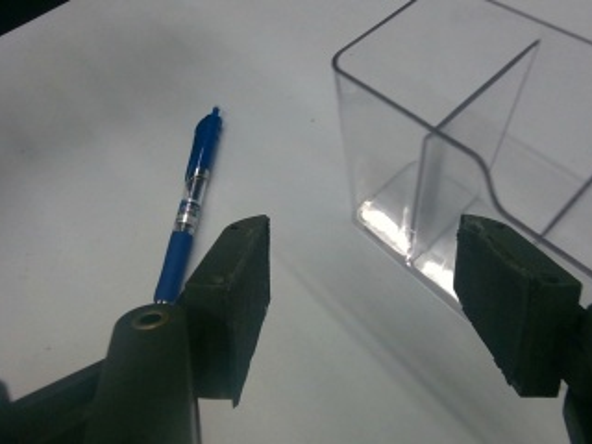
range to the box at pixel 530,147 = 22 centimeters
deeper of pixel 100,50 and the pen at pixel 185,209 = Pixel 100,50
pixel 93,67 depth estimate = 33 centimeters
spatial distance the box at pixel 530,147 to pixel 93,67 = 32 centimeters
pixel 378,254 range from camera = 20 centimeters
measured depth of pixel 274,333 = 19 centimeters
